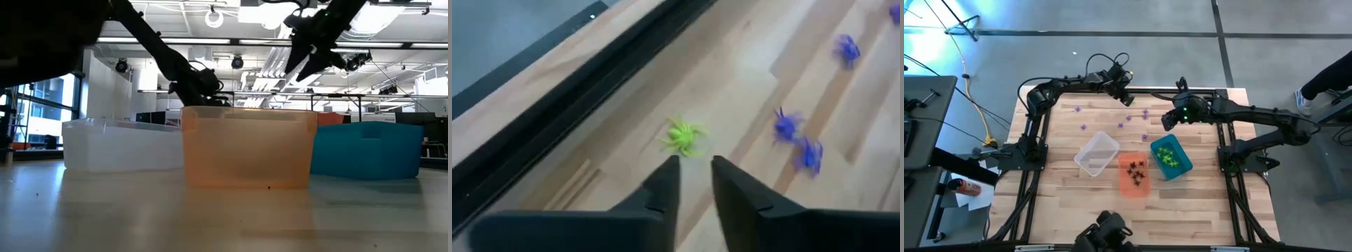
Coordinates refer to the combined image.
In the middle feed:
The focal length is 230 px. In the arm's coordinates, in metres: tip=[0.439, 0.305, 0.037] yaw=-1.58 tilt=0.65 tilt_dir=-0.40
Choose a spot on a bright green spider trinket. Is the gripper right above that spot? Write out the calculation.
Bright green spider trinket: at (682, 137)
Going straight down, the gripper lands at: (675, 171)
Offset right in the image ≈ 0.005 m
Offset up in the image ≈ 0.024 m
Image right, in the arm's axes = (cos(yaw), sin(yaw)) = (cos(-1.58), sin(-1.58)) = (-0.009, -1.000)
Image up, in the arm's axes = (-sin(yaw), cos(yaw)) = (1.000, -0.009)
Move = offset right × image right + offset up × image up = 0.005 × (-0.009, -1.000) + 0.024 × (1.000, -0.009) = (0.024, -0.005) m
Target = tip + move = (0.439, 0.305) + (0.024, -0.005) = (0.463, 0.300) m
Distance to move = √(0.024² + (-0.005)²) = 0.025 m
Lined up (within 0.02 m)? 0.025 ≥ 0.02, so no
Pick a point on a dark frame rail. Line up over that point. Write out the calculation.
Dark frame rail: at (593, 92)
Going straight down, the gripper lands at: (675, 171)
Offset right in the image ≈ -0.053 m
Offset up in the image ≈ 0.044 m
Image right, in the arm's axes = (cos(yaw), sin(yaw)) = (cos(-1.58), sin(-1.58)) = (-0.009, -1.000)
Image up, in the arm's axes = (-sin(yaw), cos(yaw)) = (1.000, -0.009)
Move = offset right × image right + offset up × image up = -0.053 × (-0.009, -1.000) + 0.044 × (1.000, -0.009) = (0.044, 0.053) m
Target = tip + move = (0.439, 0.305) + (0.044, 0.053) = (0.483, 0.358) m
Distance to move = √(0.044² + 0.053²) = 0.069 m
Lined up before the move (within 0.02 m)? 0.069 ≥ 0.02, so no
